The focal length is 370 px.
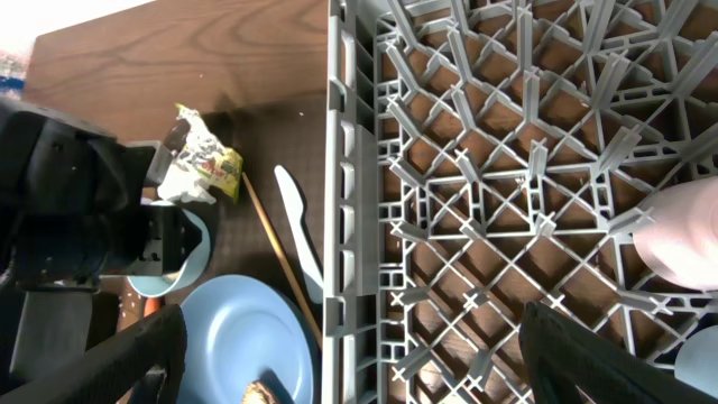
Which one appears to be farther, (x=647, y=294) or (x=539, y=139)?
(x=539, y=139)

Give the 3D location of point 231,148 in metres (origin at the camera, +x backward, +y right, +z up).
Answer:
(-0.479, -0.163, 0.068)

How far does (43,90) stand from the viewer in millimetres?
754

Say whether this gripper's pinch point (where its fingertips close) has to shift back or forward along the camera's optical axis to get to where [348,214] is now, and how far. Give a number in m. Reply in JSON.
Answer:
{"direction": "forward", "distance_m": 0.234}

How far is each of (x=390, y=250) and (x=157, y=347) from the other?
1.002 ft

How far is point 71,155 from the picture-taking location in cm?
24.0

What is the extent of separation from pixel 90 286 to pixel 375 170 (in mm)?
268

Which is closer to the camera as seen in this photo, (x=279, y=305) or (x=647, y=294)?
(x=647, y=294)

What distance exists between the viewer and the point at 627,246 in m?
0.285

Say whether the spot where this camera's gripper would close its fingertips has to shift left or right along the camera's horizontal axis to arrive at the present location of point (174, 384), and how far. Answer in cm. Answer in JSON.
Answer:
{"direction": "left", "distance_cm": 4.2}

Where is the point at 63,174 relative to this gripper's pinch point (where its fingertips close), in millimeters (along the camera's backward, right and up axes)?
(-145, -194, 52)

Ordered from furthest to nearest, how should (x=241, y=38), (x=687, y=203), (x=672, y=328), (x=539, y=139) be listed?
(x=241, y=38) > (x=539, y=139) > (x=672, y=328) > (x=687, y=203)

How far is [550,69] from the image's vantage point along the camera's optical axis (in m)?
0.336

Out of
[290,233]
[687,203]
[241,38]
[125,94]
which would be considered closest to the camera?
[687,203]

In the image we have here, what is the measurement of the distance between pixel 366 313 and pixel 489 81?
256mm

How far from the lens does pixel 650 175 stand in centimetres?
28.8

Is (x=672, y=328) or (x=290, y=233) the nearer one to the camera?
(x=672, y=328)

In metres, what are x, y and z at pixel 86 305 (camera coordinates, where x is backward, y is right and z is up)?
(-0.546, -0.407, -0.160)

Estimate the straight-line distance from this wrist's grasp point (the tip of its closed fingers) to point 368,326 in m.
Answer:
0.260

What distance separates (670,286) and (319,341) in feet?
1.003

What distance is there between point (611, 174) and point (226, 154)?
422 millimetres

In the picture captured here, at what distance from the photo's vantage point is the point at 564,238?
1.003 ft

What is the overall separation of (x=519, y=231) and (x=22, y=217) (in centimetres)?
36.8

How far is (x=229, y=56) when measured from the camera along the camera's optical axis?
1.742 ft

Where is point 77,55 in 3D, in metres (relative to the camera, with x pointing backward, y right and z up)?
(-0.719, -0.554, 0.288)

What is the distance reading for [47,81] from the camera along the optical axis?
2.468ft

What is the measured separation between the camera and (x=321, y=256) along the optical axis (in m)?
0.400
